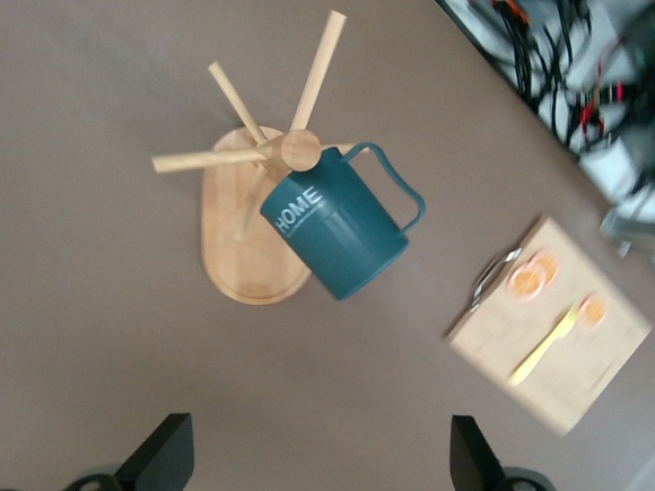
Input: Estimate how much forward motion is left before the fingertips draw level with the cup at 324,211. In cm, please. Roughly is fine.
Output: 16
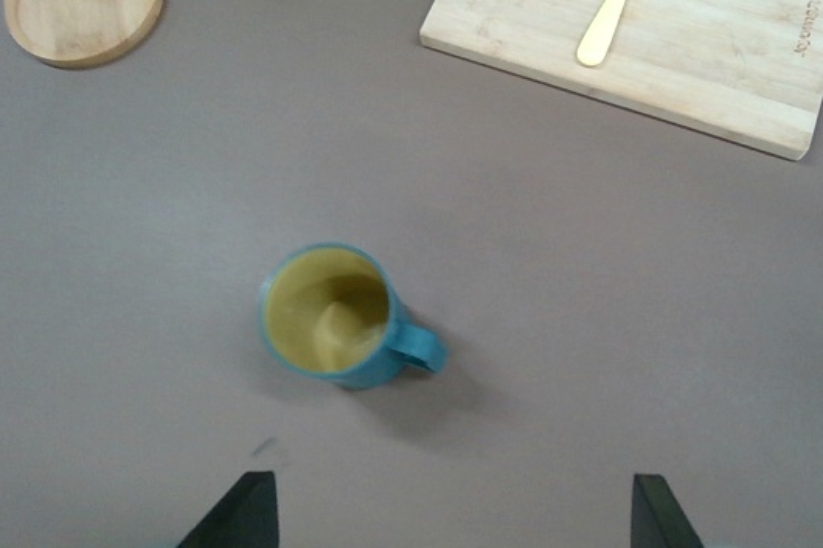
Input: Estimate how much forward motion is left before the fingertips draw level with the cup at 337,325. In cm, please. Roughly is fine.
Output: 28
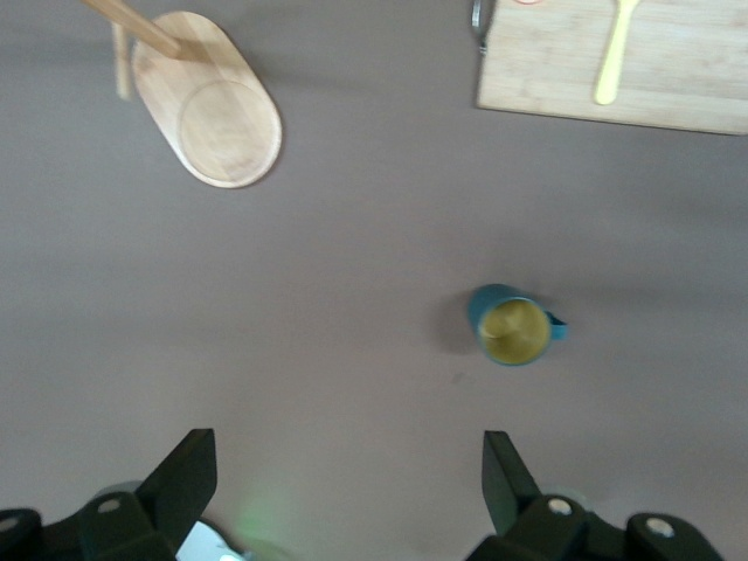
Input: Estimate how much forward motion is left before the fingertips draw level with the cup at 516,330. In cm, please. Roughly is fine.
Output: 39
